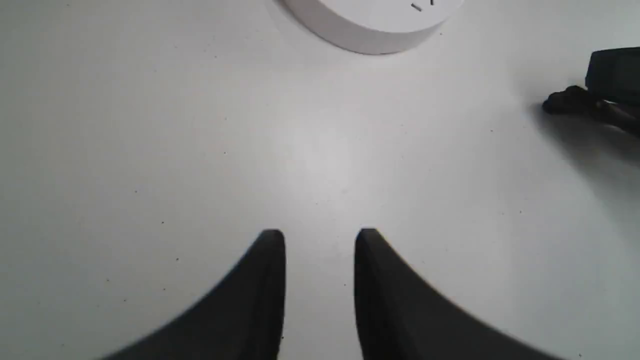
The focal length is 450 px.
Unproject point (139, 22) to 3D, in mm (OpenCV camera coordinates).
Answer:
(-109, -82, 283)

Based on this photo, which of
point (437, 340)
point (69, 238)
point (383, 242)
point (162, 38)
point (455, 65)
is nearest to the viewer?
point (437, 340)

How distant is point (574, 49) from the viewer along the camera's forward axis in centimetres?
37.1

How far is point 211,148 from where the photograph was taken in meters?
0.275

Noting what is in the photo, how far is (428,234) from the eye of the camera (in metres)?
0.300

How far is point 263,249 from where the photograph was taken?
102mm

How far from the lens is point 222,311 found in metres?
0.076

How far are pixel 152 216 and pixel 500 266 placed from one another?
228mm

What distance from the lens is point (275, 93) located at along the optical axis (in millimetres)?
295

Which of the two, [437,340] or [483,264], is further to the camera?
[483,264]

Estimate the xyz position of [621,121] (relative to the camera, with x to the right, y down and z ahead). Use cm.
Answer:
(22.4, -2.4, 33.2)

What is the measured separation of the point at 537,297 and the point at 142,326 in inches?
9.97

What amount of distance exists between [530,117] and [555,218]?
0.077 m

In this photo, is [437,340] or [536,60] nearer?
[437,340]

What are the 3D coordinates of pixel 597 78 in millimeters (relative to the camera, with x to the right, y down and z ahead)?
(182, -49, 293)

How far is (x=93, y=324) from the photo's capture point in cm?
23.8

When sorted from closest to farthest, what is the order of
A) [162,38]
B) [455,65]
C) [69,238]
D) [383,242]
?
[383,242], [69,238], [162,38], [455,65]

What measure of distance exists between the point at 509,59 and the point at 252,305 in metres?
0.334

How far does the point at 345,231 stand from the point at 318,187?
0.033m

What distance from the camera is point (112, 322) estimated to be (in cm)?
24.0

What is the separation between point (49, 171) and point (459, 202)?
25.4 centimetres

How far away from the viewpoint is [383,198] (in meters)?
0.298

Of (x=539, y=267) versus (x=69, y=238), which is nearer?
(x=69, y=238)
